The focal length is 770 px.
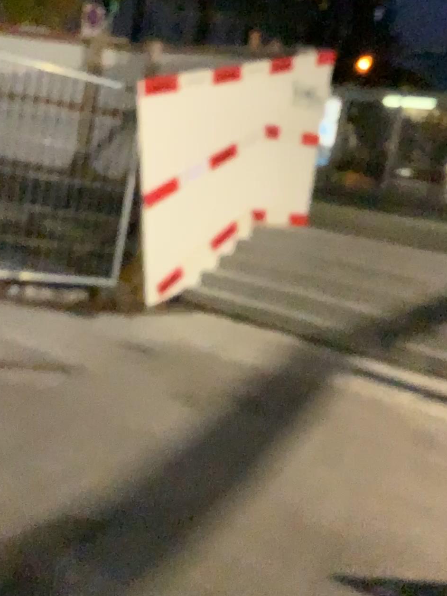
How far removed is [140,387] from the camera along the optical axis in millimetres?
4653

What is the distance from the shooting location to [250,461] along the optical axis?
3780 millimetres

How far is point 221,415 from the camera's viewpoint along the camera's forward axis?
441 centimetres

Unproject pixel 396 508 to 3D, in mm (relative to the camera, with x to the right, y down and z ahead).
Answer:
(782, 957, 3543)

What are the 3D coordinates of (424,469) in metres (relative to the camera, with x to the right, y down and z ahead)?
(1.06, 0.90, 4.10)

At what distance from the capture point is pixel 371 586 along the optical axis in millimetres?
2811

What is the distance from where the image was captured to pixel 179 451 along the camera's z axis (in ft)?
12.2

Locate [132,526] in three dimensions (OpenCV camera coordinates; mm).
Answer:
(-348, 876, 2950)

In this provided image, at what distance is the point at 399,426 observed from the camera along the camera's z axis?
4824 millimetres

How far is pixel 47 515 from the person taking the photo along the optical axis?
115 inches

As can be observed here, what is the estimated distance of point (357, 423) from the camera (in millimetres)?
4785

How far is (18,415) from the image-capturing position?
3.87 meters
